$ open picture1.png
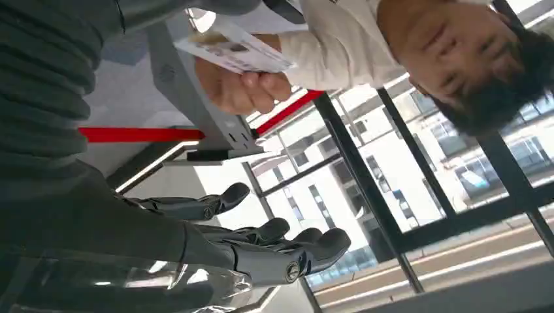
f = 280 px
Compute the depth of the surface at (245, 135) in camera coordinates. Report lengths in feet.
4.1ft
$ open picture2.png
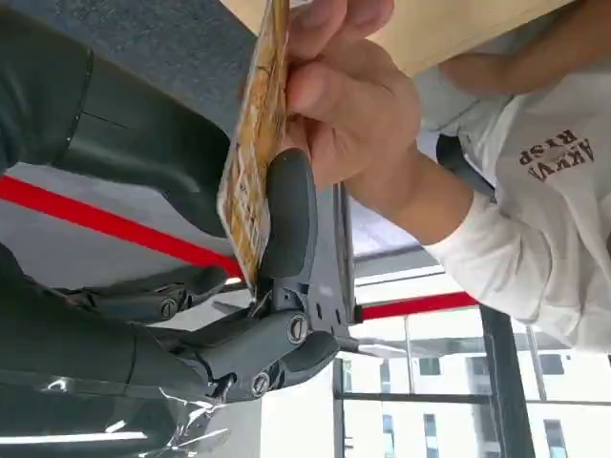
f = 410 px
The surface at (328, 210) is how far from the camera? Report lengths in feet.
4.7ft
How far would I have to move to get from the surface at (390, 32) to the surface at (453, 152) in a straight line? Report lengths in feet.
1.5ft
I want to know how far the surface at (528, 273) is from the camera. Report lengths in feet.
2.0ft
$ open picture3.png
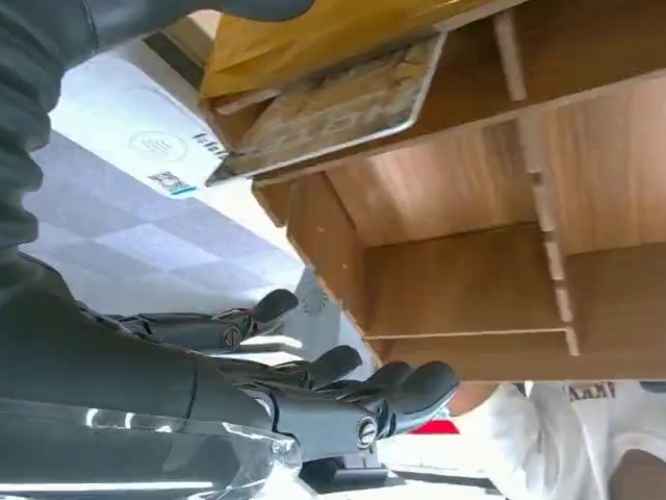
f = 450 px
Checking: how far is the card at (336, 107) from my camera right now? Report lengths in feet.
0.4ft
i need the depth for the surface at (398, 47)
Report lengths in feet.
0.4ft
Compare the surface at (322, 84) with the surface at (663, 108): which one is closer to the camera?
The surface at (322, 84)
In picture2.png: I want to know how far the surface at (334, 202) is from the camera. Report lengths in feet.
4.9ft
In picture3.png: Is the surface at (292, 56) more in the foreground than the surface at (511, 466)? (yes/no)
Yes
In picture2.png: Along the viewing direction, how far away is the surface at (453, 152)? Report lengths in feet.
3.0ft
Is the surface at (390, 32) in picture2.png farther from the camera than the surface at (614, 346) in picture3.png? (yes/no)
Yes
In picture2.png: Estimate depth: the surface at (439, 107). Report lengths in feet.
2.7ft
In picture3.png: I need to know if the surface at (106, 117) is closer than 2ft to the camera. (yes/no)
Yes
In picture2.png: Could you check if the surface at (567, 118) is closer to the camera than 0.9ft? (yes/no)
No
